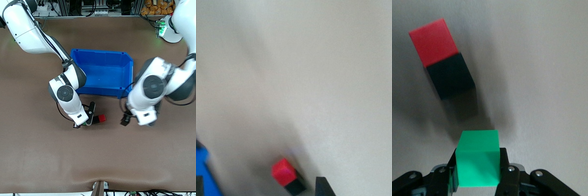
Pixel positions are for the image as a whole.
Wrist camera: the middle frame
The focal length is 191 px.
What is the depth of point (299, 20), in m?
0.330
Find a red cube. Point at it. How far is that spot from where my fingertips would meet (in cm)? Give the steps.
Where the fingertips would meet: pixel (259, 188), depth ≈ 16.4 cm
Red cube: pixel (283, 172), depth ≈ 35.6 cm
Forward = object depth - fingertip depth = 35.6 - 16.4 = 19.2 cm
Right of the fingertips ≈ 3.2 cm
Down from the fingertips ≈ 4.3 cm
Straight-line distance = √(forward² + right² + down²) = √(19.2² + 3.2² + 4.3²) = 19.9 cm
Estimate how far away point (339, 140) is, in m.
0.392
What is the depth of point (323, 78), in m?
0.357
